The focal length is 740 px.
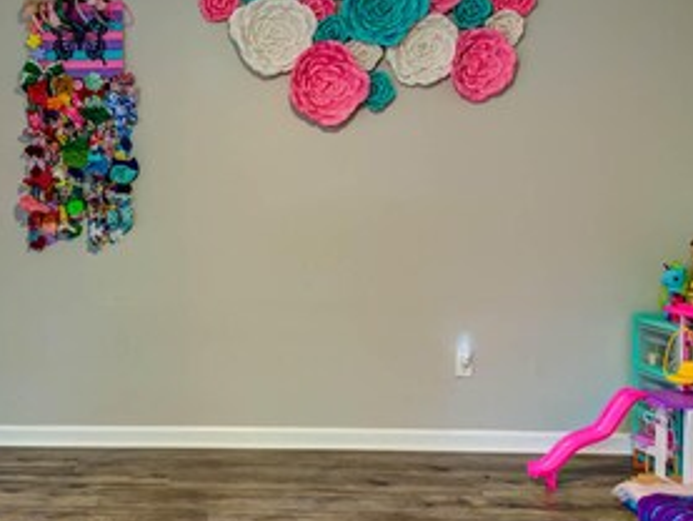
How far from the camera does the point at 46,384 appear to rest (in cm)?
330

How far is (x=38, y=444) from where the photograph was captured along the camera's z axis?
3281mm

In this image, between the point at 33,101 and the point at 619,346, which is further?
the point at 619,346

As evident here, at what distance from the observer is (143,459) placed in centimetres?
321

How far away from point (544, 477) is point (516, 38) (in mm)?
1902

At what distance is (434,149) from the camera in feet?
11.7

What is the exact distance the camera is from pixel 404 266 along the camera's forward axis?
358cm

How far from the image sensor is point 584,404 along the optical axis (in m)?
3.75

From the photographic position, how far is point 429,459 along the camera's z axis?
3.49 meters

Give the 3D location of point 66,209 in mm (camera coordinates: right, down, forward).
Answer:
(-1294, -237, 3225)

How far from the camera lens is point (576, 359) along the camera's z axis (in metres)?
3.74

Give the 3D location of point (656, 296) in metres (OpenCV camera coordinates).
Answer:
(1.34, 0.15, 3.77)

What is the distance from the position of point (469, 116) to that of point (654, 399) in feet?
4.55

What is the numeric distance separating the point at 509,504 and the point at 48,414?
200 centimetres

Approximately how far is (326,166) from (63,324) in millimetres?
1438

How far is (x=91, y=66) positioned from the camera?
3204mm

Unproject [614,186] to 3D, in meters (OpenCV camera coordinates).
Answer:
(1.17, -0.35, 3.73)

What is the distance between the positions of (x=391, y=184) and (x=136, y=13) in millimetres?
1420

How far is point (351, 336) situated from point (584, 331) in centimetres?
106
